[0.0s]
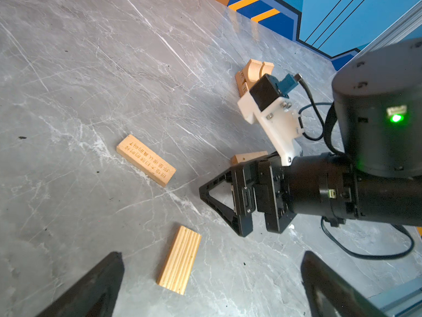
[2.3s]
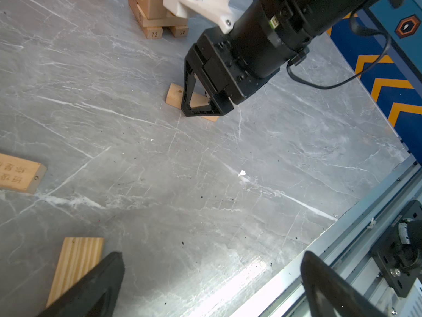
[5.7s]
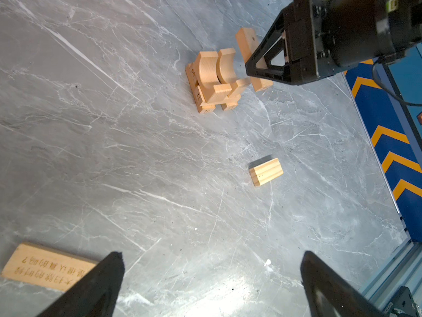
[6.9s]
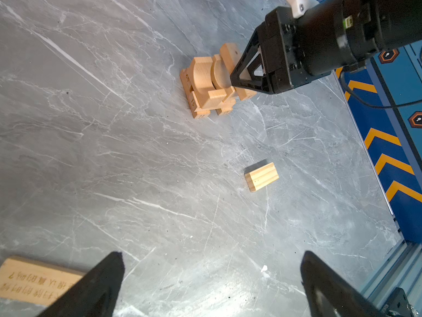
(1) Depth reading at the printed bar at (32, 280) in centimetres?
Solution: 16.2cm.
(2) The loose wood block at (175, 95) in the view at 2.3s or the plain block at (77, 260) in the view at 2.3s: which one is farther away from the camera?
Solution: The loose wood block.
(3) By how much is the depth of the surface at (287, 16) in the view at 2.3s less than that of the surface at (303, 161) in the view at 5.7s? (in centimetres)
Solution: 24.1cm.
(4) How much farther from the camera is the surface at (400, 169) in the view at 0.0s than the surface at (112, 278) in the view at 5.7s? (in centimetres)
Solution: 2.9cm.
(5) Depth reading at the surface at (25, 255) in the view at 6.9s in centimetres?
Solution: 17.3cm.
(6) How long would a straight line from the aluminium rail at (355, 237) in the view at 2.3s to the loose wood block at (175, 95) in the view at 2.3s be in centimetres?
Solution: 34.5cm.
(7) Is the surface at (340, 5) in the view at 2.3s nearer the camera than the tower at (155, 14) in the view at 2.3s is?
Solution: Yep.
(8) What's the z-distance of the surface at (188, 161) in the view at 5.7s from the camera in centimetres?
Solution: 26.8cm.
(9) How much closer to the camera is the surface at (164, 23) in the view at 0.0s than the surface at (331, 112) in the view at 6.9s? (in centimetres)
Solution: 12.1cm.
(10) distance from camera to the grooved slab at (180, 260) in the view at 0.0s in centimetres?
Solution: 21.0cm.
